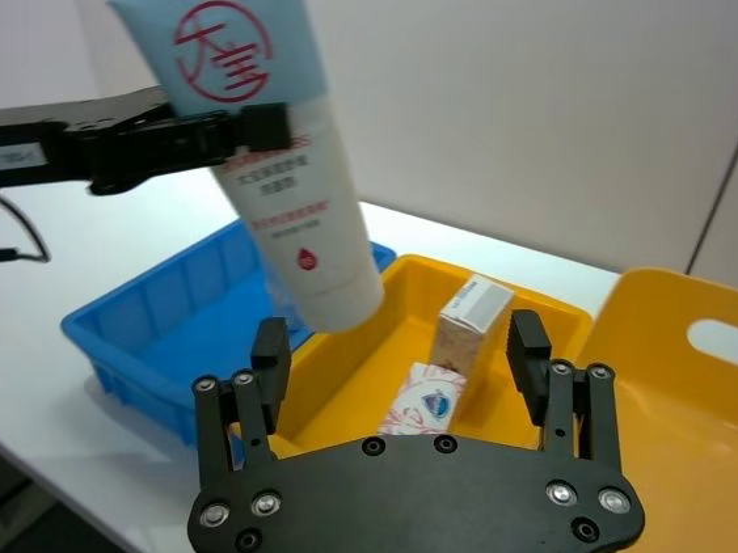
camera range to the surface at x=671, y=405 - 43.2 cm
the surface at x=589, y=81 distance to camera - 50.9 cm
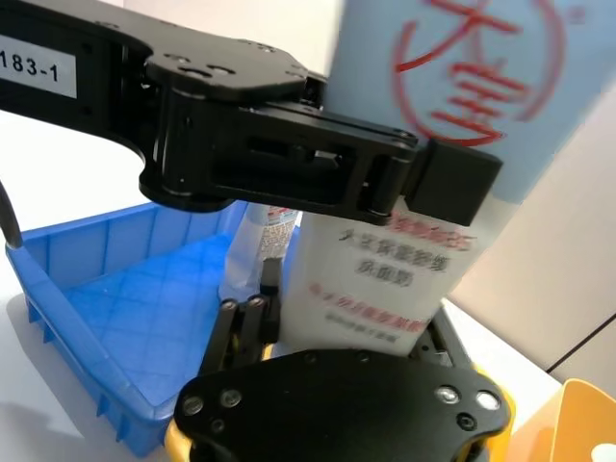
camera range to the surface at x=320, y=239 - 9.7 cm
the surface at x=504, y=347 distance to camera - 48.8 cm
